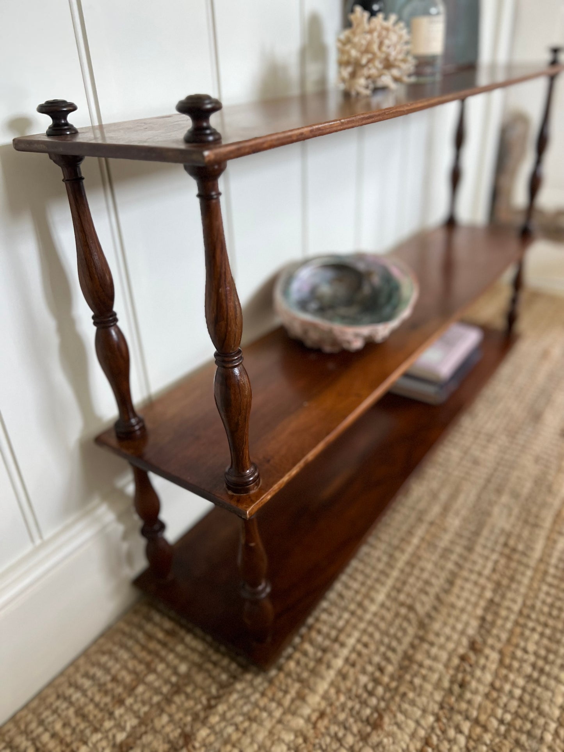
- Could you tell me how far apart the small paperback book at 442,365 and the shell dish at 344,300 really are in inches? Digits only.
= 7.5
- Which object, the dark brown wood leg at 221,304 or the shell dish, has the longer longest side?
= dark brown wood leg
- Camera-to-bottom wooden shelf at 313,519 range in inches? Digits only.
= 36.8
